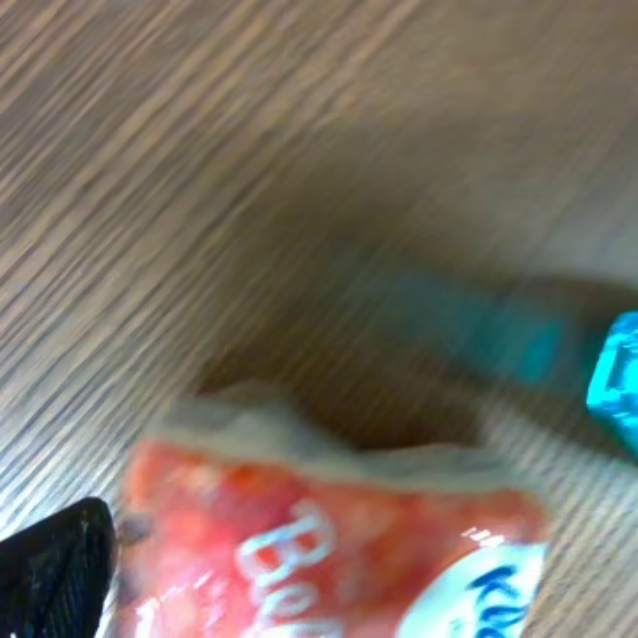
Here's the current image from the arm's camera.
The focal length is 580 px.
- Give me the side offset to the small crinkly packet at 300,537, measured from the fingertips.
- Something like 1.5 cm to the left.
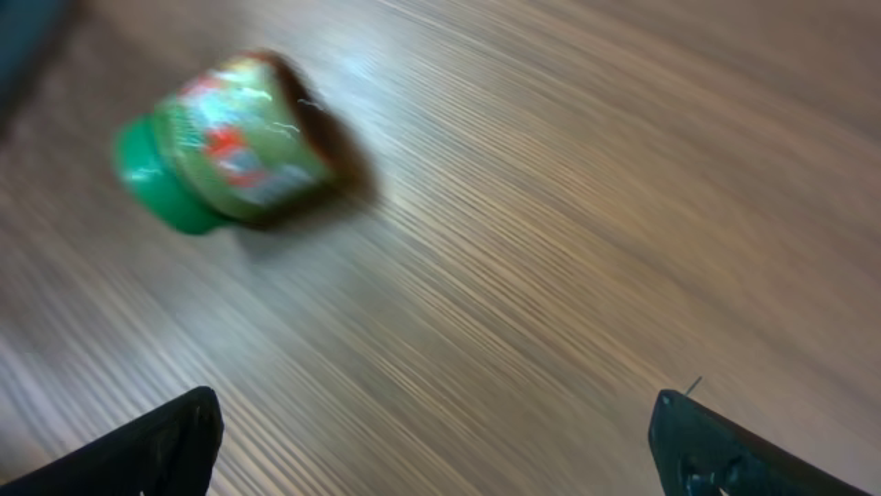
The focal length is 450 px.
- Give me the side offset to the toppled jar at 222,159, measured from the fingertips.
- Something like 9.6 cm to the left.
